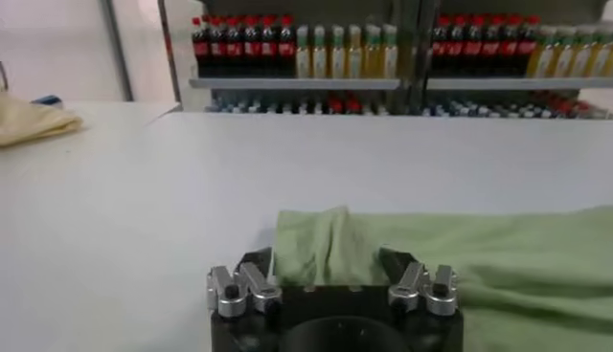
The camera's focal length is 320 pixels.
Operator: Tell me how far into the scene the point at column 544, row 114 sits, measured from the camera.
Robot: approx. 4.4 feet
Operator: Would you say the point at column 330, row 77 is behind the point at column 555, row 190, depth-wise, from the camera's view? (yes/no)
Robot: yes
Operator: How far back from the lens is the point at column 102, row 70?
Robot: approx. 6.0 feet
Operator: How much distance separates the camera from the point at column 315, row 119?
Robot: approx. 1.8 feet
Operator: How far back from the lens is the point at column 593, row 126?
Robot: approx. 1.7 feet
Operator: What distance separates the point at column 206, row 46 from the camera?
Robot: approx. 4.1 feet
